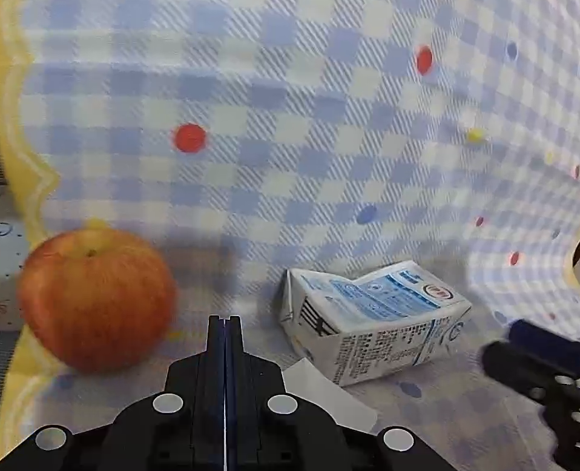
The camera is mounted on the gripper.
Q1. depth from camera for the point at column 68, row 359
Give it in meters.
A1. It's about 0.145 meters away.

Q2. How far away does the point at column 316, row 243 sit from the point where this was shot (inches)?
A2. It's about 8.8 inches away.

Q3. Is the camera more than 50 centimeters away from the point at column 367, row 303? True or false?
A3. False

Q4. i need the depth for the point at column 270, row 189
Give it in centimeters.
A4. Around 19.1 centimeters.

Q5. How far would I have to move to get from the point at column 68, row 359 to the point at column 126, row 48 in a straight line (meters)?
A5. Just about 0.143 meters.

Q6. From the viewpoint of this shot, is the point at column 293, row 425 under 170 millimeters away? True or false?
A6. True

